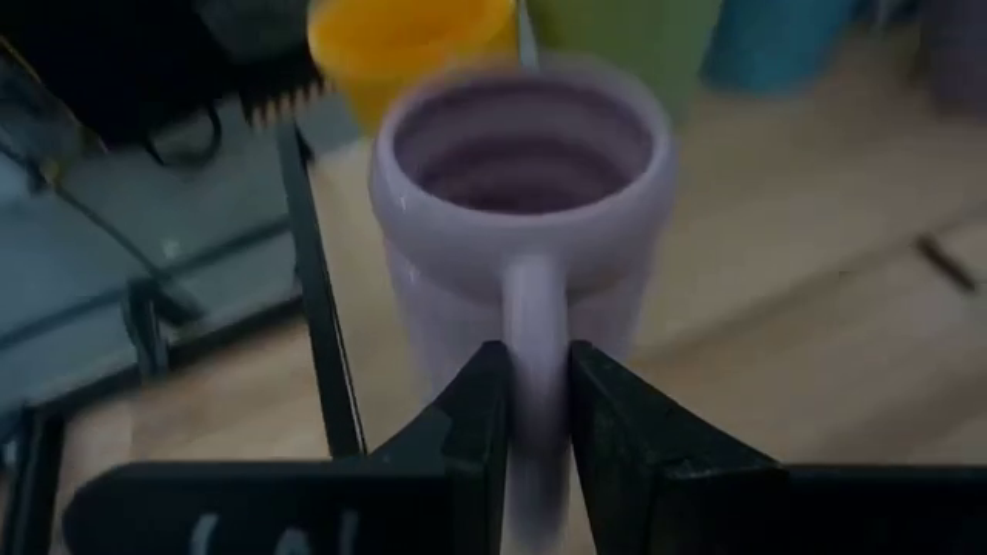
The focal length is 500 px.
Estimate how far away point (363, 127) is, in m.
0.227
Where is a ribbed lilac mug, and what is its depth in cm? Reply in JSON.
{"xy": [522, 171], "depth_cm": 17.2}
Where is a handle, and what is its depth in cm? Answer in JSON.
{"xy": [535, 307], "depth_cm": 10.5}
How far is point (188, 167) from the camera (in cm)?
195.2
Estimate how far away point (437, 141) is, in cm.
15.6
